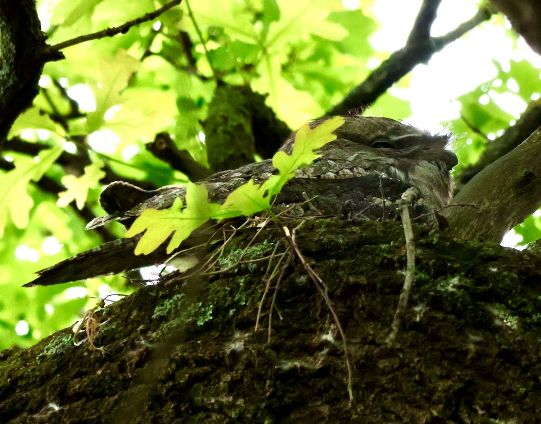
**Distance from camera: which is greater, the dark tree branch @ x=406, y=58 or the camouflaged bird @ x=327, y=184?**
the dark tree branch

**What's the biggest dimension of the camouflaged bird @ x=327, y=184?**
44.6 centimetres

